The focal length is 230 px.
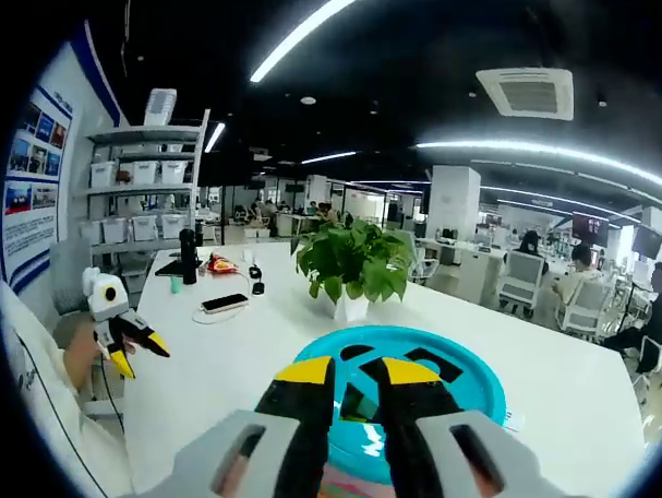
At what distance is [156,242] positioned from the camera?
5.732 ft

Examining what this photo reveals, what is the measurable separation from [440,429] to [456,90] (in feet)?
10.00

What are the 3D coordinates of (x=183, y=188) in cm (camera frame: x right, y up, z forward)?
(-142.7, 58.7, 182.1)

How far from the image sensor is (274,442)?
1.70 inches

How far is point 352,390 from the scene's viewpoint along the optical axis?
0.17 meters

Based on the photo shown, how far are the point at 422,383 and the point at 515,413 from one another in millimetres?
464

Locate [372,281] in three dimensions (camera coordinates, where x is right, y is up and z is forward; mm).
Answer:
(105, -82, 571)

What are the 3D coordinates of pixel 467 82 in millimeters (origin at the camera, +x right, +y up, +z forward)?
(1449, 1872, 1686)

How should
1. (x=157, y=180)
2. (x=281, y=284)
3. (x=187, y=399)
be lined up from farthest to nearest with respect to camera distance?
1. (x=157, y=180)
2. (x=281, y=284)
3. (x=187, y=399)

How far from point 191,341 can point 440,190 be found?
5838mm

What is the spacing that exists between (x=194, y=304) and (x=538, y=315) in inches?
124.51

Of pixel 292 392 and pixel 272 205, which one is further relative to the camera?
pixel 272 205

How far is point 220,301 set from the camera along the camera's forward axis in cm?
70.5

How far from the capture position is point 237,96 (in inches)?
109.26

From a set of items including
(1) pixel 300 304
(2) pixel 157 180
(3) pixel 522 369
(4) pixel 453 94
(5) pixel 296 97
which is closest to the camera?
(3) pixel 522 369

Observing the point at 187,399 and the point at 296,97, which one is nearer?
the point at 187,399

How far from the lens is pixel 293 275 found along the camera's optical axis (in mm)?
1105

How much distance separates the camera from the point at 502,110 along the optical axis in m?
1.69

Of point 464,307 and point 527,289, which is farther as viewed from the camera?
point 527,289

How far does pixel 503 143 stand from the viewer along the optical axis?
8.684 feet

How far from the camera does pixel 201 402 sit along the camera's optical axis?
0.983 feet

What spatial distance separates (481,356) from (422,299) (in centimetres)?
42.4

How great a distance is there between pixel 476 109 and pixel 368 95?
1.50m
